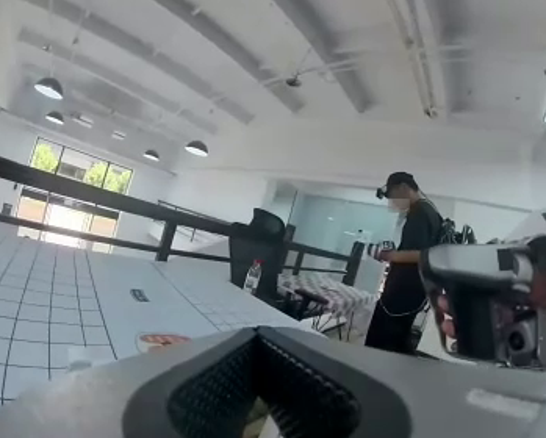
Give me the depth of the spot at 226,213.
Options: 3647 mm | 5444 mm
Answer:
5444 mm
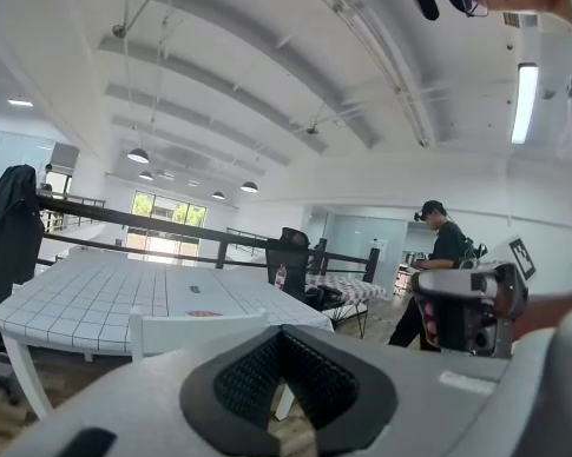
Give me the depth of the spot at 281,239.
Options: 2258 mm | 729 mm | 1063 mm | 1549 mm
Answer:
1549 mm
